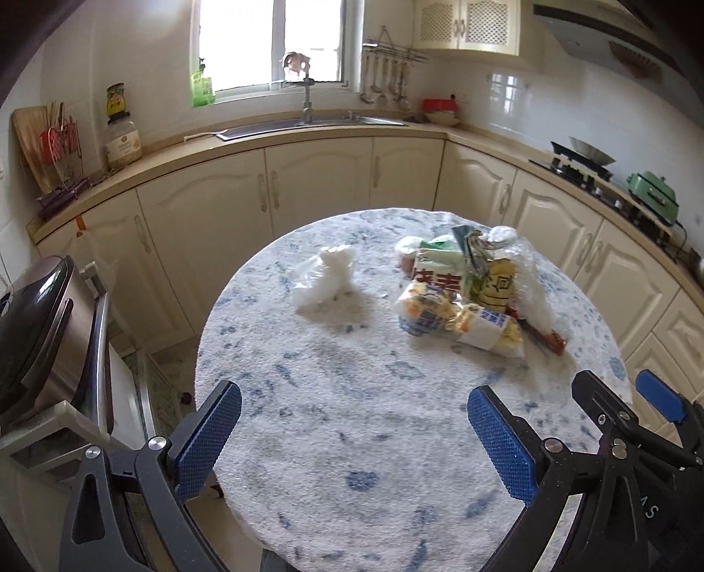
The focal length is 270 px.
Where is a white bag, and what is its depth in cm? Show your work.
Pixel: (323, 279)
Endpoints: (291, 288), (353, 263)
Apparent size = sqrt((353 - 291)^2 + (288 - 263)^2) = 67 px
Real size ≈ 8.5 cm
Distance = focal length * real size / apparent size = 270 * 8.5 / 67 = 34.3 cm
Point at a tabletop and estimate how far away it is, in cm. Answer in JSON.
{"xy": [396, 440], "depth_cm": 22.2}
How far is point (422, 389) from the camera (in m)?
0.261
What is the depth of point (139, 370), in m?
0.634
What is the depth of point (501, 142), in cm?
122.7
